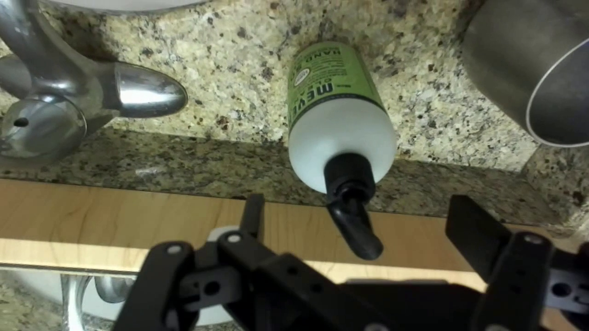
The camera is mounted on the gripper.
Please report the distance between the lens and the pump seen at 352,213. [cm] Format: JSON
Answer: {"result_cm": 16.7}
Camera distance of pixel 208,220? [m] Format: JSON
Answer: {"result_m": 0.258}
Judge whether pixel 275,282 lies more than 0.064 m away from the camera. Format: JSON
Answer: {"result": true}
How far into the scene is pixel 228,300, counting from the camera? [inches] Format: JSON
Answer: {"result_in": 4.5}
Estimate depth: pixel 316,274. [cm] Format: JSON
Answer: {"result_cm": 9.0}
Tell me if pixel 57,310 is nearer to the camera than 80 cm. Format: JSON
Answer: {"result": true}
